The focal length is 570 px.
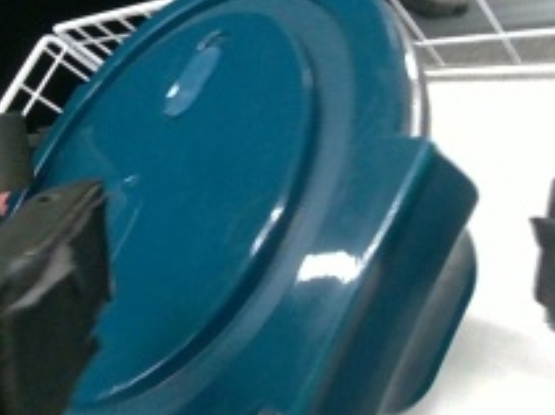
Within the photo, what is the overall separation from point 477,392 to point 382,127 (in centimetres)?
26.4

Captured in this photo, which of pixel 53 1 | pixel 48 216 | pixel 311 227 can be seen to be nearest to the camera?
pixel 48 216

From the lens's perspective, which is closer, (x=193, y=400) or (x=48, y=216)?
(x=48, y=216)

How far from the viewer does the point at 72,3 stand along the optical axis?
111.1cm

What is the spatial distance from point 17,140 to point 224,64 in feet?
0.23

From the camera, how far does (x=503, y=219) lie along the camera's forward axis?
356 millimetres

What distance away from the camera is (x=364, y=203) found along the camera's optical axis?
9.9 centimetres

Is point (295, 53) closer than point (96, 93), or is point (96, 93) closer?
point (295, 53)

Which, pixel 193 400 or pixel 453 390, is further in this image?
pixel 453 390

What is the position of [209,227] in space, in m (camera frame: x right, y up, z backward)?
(-0.015, -0.004, -0.127)

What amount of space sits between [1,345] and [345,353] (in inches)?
2.00

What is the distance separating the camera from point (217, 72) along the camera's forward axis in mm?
155

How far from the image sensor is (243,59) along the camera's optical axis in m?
0.15

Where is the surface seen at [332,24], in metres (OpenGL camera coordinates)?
(0.013, 0.042, -0.130)

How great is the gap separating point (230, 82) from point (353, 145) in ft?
0.17

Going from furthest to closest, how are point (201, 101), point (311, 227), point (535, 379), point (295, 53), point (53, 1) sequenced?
point (53, 1) → point (535, 379) → point (201, 101) → point (295, 53) → point (311, 227)

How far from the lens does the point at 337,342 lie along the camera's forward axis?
0.298ft

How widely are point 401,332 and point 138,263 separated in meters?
0.07

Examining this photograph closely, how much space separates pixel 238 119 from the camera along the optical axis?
13.8 cm

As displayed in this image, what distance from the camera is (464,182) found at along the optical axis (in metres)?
0.10

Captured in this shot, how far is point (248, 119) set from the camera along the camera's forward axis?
135 mm

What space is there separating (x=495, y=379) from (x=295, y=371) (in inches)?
10.38

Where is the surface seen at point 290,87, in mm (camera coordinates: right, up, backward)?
(3, 27, -128)
